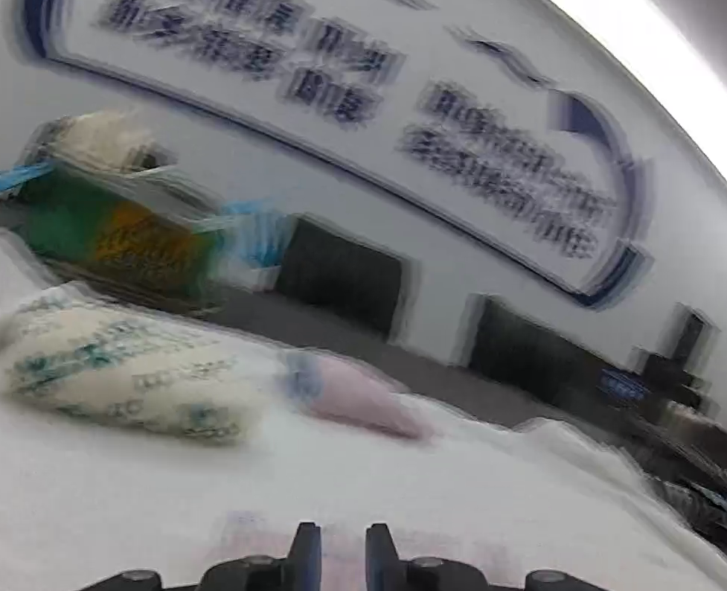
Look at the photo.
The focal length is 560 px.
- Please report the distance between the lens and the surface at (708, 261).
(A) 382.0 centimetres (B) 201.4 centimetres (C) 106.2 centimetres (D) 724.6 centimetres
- A
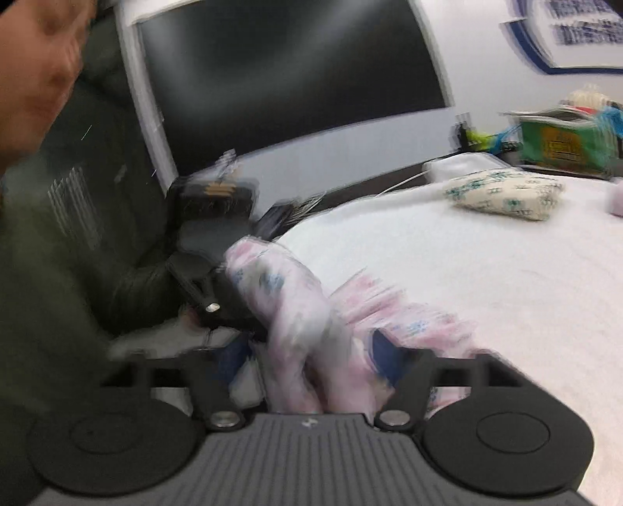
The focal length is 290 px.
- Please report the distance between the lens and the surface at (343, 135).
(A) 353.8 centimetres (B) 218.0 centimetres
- B
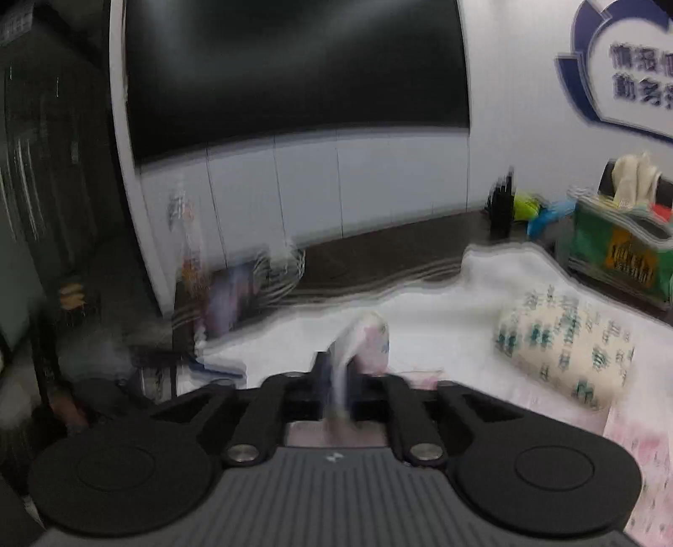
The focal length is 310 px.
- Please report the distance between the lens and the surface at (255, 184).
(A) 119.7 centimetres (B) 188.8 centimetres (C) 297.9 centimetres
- B
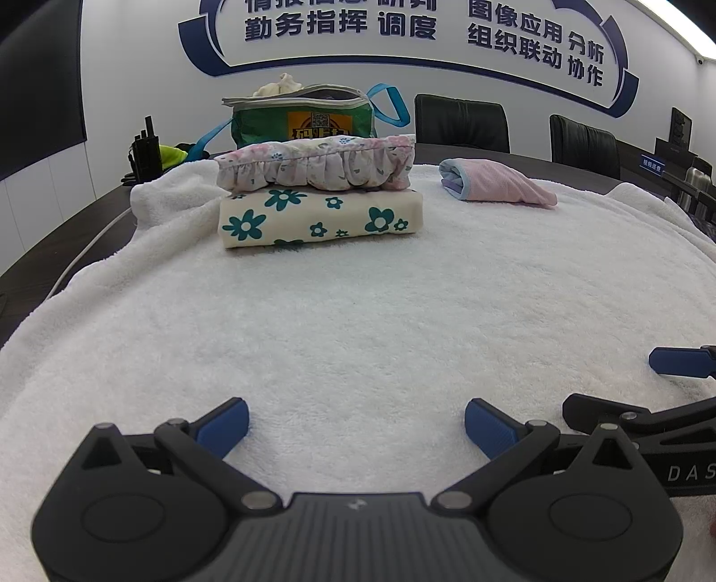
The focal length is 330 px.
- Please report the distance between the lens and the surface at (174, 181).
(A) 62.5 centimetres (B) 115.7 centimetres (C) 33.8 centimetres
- C
